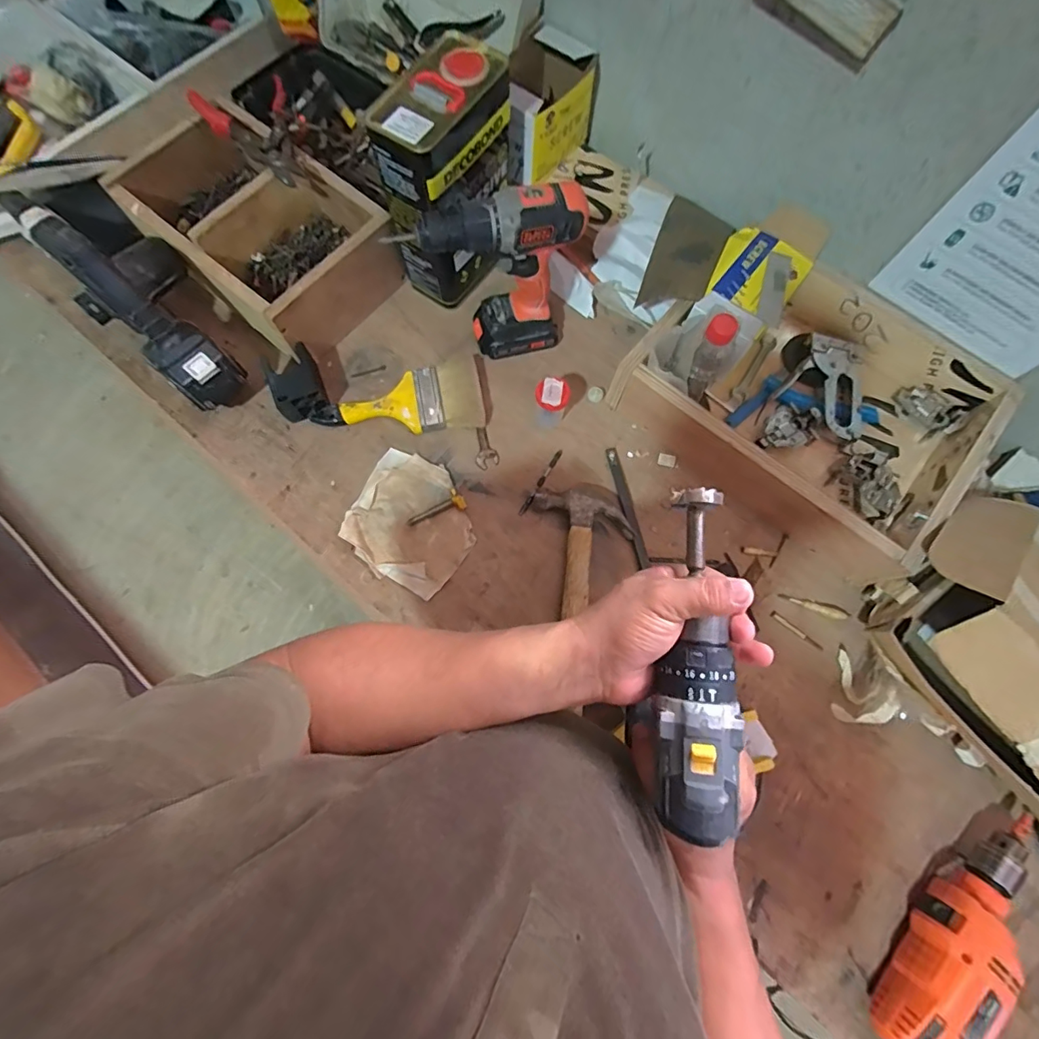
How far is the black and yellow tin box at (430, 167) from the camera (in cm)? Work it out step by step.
Edge pixels: (449, 33), (449, 307)
Physical size across the view: about 35.6 cm
Apparent size = 307 - 33 = 274 px
Focal length: about 490 px
Distance = focal length * physical size / apparent size = 490 * 35.6 / 274 = 63.7 cm
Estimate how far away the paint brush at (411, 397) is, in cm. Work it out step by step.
Edge pixels: (309, 416), (486, 401)
Physical size across the view: about 24.6 cm
Apparent size = sqrt((486 - 309)^2 + (416 - 401)^2) = 178 px
Distance = focal length * physical size / apparent size = 490 * 24.6 / 178 = 67.7 cm
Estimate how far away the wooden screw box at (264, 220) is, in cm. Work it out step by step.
Edge pixels: (171, 131), (364, 320)
Physical size across the view: about 38.5 cm
Apparent size = sqrt((364 - 171)^2 + (320 - 131)^2) = 270 px
Distance = focal length * physical size / apparent size = 490 * 38.5 / 270 = 69.9 cm
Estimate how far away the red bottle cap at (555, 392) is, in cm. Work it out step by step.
Edge pixels: (552, 376), (552, 412)
Physical size across the view: about 4.6 cm
Apparent size = 412 - 376 = 36 px
Distance = focal length * physical size / apparent size = 490 * 4.6 / 36 = 62.6 cm
